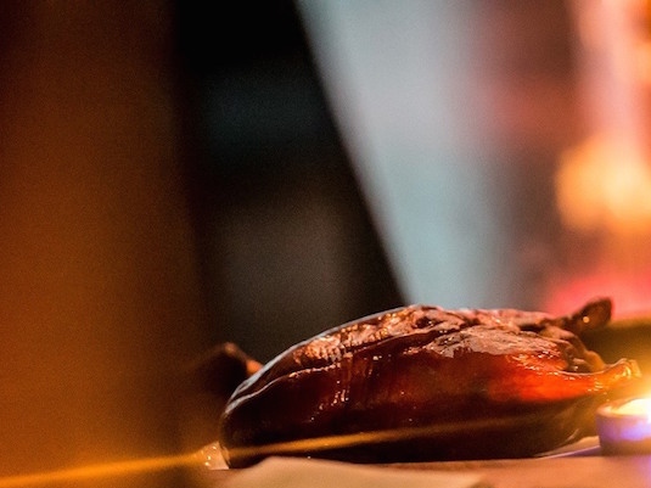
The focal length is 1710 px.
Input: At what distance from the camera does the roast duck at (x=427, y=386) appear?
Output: That's 1.155 m.
